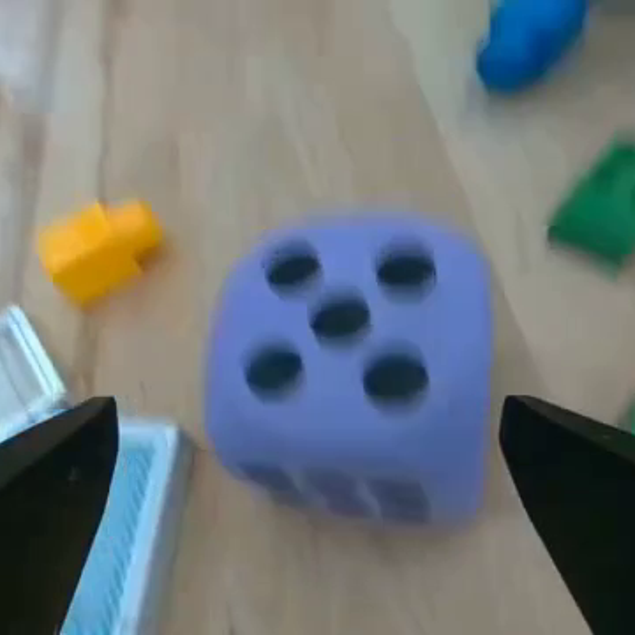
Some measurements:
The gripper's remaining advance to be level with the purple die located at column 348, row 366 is 1.6in.
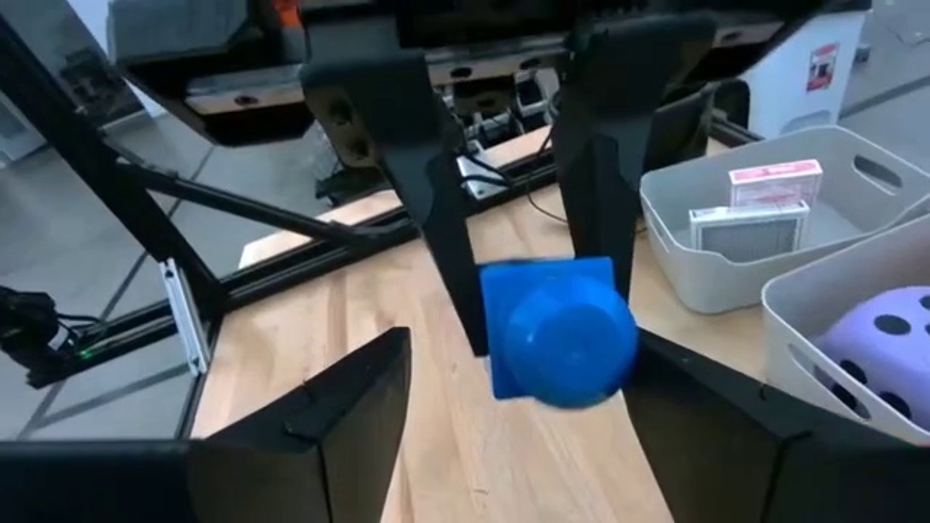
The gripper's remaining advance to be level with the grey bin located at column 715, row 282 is 10.3in.
